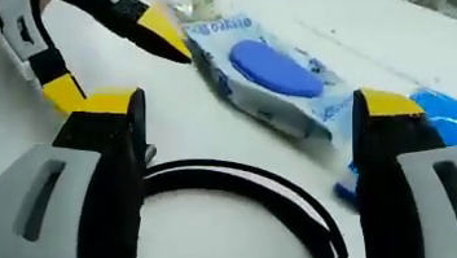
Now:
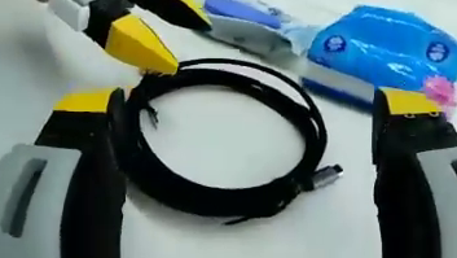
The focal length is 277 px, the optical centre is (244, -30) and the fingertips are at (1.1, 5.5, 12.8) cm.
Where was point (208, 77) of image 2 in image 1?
[212, 179]
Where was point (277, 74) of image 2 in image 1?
[295, 188]
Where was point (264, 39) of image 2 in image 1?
[297, 122]
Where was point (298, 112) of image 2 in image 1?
[315, 231]
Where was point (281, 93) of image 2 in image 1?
[296, 205]
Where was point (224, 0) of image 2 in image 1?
[258, 46]
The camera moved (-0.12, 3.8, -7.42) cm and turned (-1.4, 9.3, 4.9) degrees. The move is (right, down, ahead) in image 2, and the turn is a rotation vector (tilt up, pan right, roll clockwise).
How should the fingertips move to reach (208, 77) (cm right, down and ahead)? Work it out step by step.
Same point in image 1: (212, 179)
Lens distortion: too large to triangulate
Depth by eye ≈ 19.6 cm
Right of the camera ≈ -2.7 cm
Down from the camera ≈ 8.1 cm
From the fingertips = (right, down, depth) − fingertips = (-2.7, 8.1, 19.6) − (1.1, 5.5, 12.8) = (-3.8, 2.6, 6.8) cm
Would closing now pinch that exact spot? no
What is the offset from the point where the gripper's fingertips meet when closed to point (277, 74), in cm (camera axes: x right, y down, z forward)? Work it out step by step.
Same point in image 1: (295, 188)
Lens distortion: too large to triangulate
Depth by eye ≈ 19.0 cm
Right of the camera ≈ 2.4 cm
Down from the camera ≈ 7.6 cm
From the fingertips = (right, down, depth) − fingertips = (2.4, 7.6, 19.0) − (1.1, 5.5, 12.8) = (1.3, 2.1, 6.2) cm
Would closing now pinch that exact spot? no
